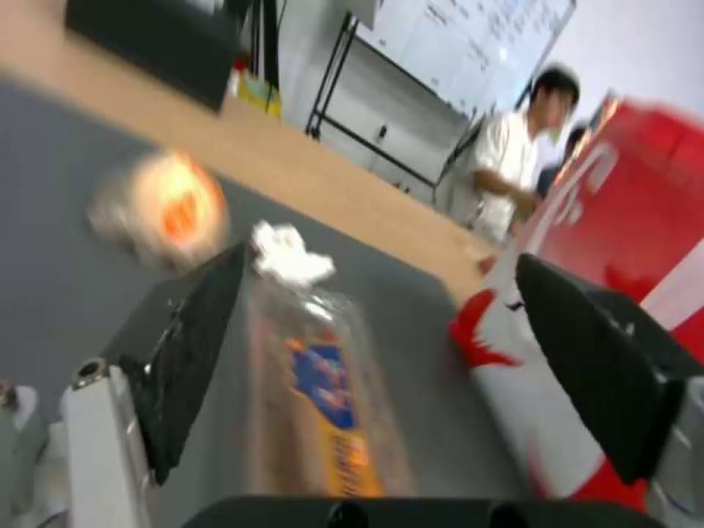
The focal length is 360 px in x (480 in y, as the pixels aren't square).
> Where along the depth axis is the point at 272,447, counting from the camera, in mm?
Around 244 millimetres.
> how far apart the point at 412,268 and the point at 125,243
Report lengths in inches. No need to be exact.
Around 16 inches.
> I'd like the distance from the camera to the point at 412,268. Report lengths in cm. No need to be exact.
Around 57 centimetres.
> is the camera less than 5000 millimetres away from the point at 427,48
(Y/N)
Y.
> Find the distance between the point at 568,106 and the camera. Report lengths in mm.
Around 2058 millimetres.
